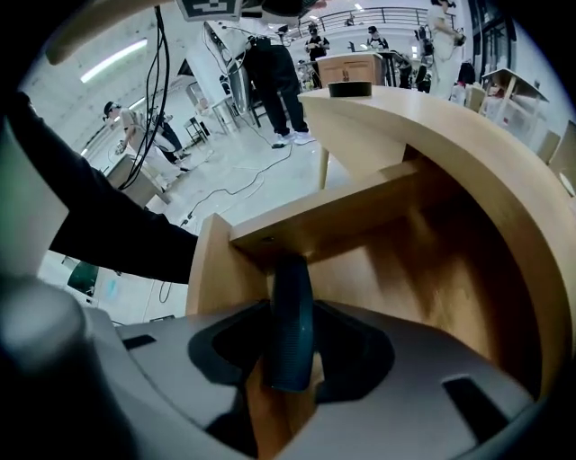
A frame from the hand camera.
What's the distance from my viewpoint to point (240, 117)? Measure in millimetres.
2448 mm
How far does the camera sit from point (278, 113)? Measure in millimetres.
1084 mm
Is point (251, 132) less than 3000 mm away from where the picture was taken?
yep
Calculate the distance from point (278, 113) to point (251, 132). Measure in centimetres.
112.9 cm
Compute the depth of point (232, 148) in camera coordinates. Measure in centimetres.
162.1 cm
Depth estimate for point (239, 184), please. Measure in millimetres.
960 mm
